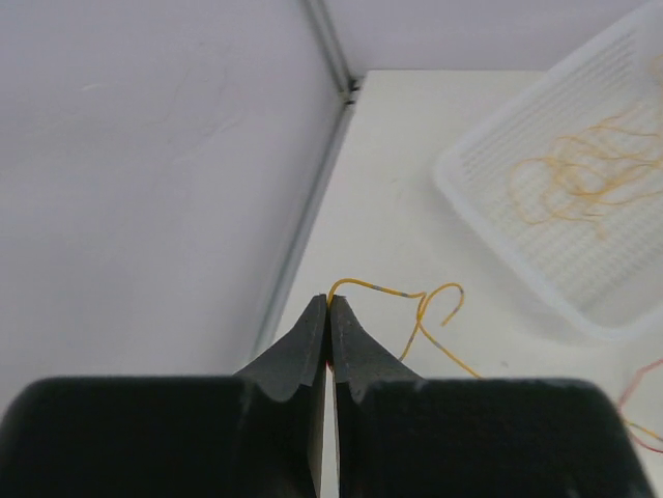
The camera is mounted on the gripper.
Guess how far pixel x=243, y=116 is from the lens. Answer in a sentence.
That's 52.7 centimeters.

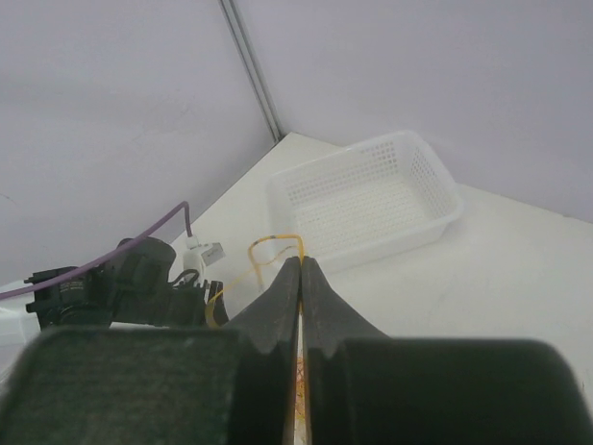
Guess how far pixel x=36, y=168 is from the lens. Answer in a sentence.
That's 70.7 centimeters.

